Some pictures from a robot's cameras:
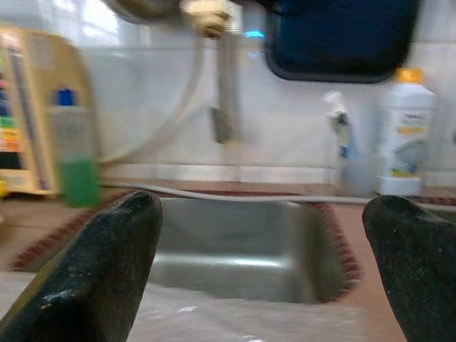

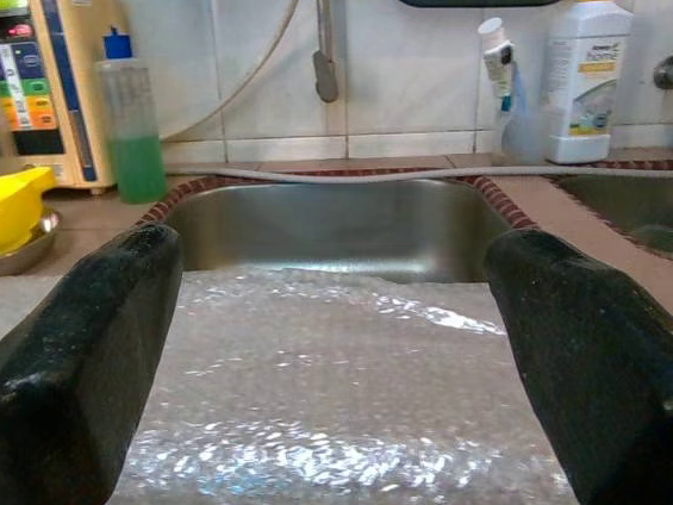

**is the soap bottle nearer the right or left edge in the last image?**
Left.

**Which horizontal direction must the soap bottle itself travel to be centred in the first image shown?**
Right.

